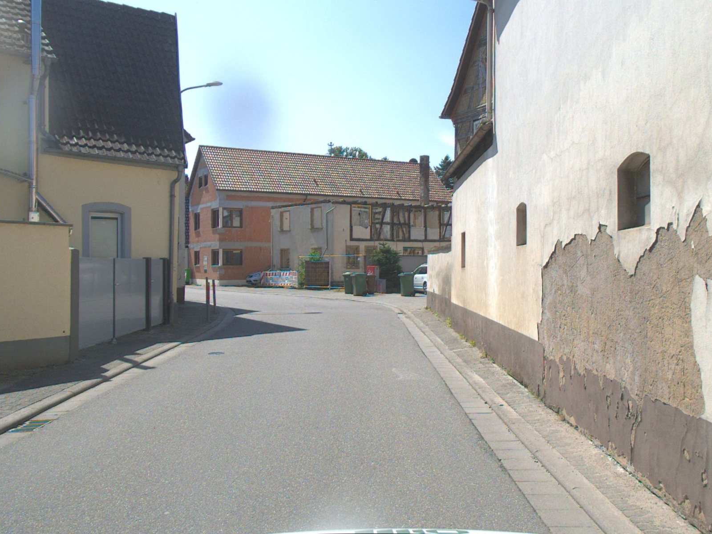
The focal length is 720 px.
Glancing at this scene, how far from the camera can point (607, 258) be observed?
5.64 metres

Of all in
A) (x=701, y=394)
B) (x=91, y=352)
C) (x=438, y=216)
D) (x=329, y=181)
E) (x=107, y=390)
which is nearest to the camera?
(x=701, y=394)

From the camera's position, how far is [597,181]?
5864 millimetres

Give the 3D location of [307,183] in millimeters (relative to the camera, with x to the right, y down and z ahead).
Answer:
(-3925, -6484, 58498)

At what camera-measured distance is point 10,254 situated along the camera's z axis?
1068 cm

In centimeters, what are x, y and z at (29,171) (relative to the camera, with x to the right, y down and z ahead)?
(-732, -204, 1628)

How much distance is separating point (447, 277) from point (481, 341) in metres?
7.19

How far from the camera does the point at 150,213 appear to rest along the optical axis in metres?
18.0

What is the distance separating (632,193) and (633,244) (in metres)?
0.40

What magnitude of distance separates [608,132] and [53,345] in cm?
906

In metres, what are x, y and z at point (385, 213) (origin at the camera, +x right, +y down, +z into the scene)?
(2.02, -3.47, 48.75)

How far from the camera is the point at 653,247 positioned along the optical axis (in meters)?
4.69

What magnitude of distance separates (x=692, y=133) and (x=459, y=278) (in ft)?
37.7

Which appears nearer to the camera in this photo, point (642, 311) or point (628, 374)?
point (642, 311)

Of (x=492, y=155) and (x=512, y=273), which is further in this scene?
(x=492, y=155)

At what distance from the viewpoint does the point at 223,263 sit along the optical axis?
5479 centimetres

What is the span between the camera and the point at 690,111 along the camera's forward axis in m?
4.09

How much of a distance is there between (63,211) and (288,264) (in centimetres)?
3595

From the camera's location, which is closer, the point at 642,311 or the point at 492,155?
the point at 642,311

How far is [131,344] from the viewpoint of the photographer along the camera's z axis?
1414 centimetres

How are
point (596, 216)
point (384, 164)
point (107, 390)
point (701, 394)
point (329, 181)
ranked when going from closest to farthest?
point (701, 394) → point (596, 216) → point (107, 390) → point (329, 181) → point (384, 164)

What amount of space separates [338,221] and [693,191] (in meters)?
41.8

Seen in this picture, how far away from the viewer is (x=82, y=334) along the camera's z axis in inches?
491
